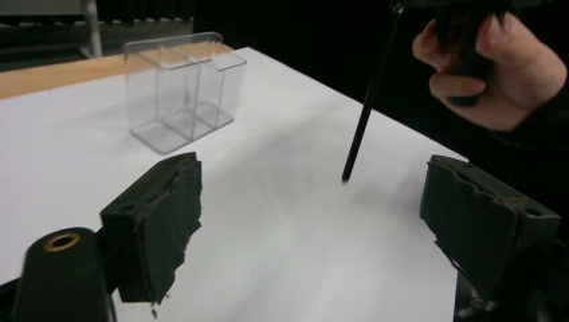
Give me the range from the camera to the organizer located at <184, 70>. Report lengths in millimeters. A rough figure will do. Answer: 280
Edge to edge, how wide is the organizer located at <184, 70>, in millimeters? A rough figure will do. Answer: 132
